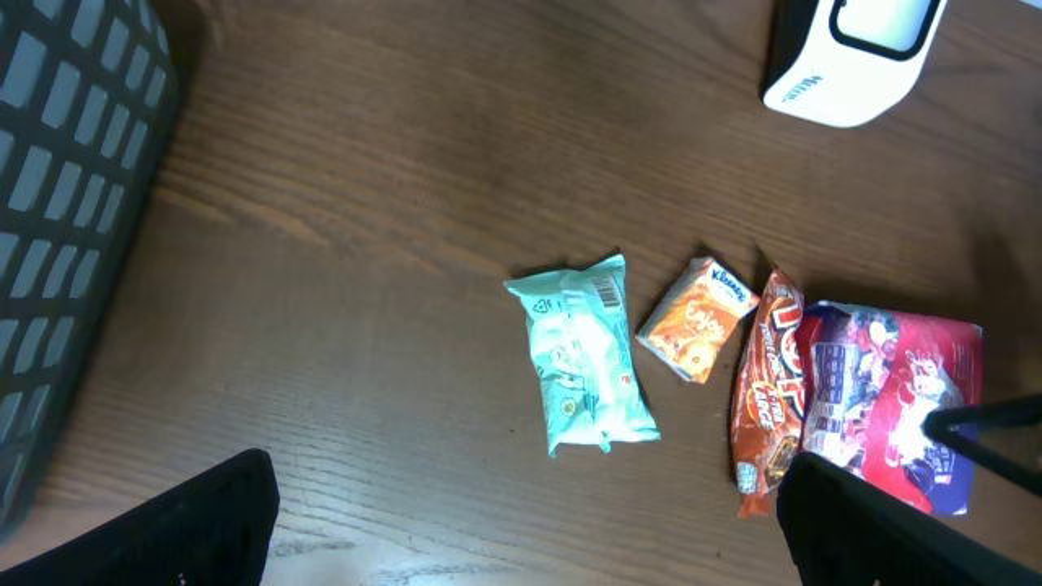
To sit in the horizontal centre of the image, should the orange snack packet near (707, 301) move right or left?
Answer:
Left.
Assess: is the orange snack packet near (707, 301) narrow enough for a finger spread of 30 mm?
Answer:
No.
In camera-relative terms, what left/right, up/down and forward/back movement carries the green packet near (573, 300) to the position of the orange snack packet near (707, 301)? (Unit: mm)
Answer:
90 mm right; 1 mm down; 10 mm forward.
